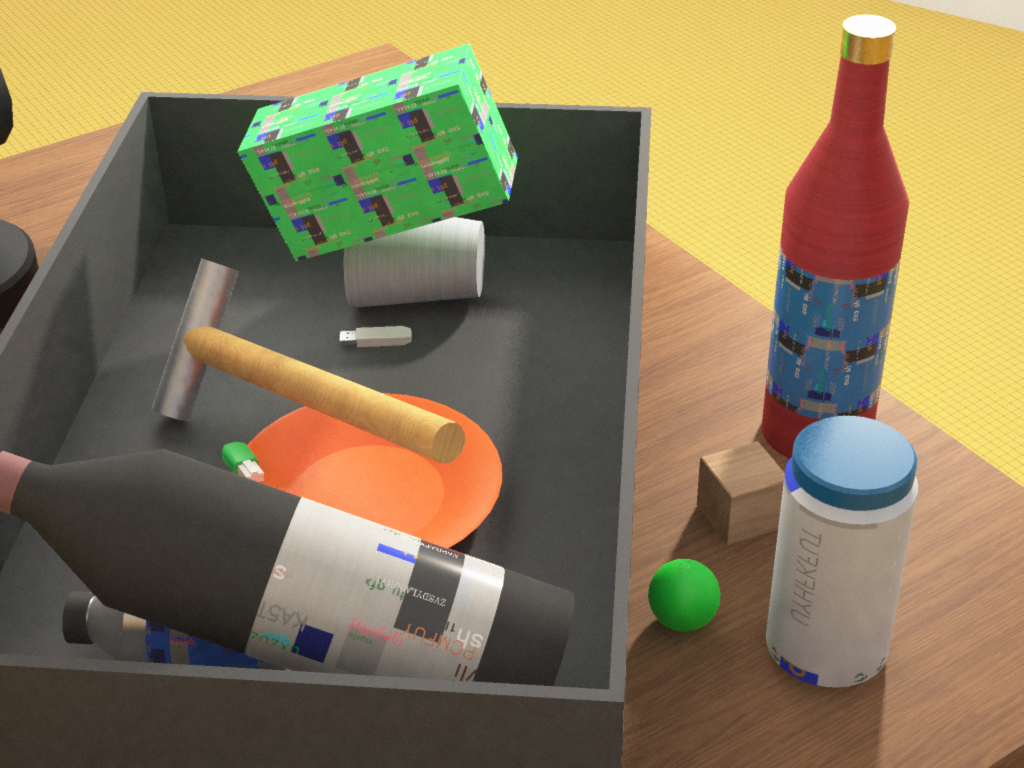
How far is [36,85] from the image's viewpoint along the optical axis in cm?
322.9

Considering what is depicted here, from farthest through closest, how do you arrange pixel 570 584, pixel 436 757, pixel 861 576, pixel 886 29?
pixel 570 584 > pixel 886 29 > pixel 861 576 > pixel 436 757

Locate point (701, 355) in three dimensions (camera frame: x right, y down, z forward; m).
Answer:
(0.139, -0.021, 1.197)

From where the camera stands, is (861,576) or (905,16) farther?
(905,16)

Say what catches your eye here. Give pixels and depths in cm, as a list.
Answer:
- jar (841,550): 86.8 cm
- cube (740,492): 101.2 cm

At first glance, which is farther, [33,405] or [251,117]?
[251,117]

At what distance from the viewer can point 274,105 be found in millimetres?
1163

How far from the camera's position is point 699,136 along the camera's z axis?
3029mm

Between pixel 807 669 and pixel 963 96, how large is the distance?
242.9 centimetres

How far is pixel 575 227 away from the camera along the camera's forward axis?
4.307 ft

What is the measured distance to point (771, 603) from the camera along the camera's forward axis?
93.9 cm

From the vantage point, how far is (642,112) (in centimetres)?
124.4

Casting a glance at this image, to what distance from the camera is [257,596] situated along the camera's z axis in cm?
82.6

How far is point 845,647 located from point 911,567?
0.127 m

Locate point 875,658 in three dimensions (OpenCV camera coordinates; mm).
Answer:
(207, 156, 928)

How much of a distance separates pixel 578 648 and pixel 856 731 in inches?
6.53

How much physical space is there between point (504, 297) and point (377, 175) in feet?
0.581

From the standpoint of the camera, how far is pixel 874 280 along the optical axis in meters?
1.009
